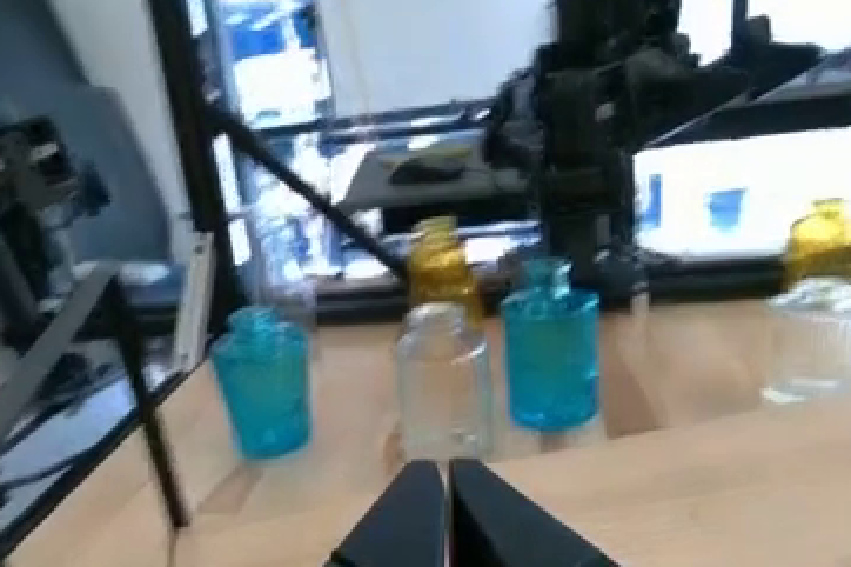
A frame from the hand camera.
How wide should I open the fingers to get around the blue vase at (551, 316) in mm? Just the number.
59
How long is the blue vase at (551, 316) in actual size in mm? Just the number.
115
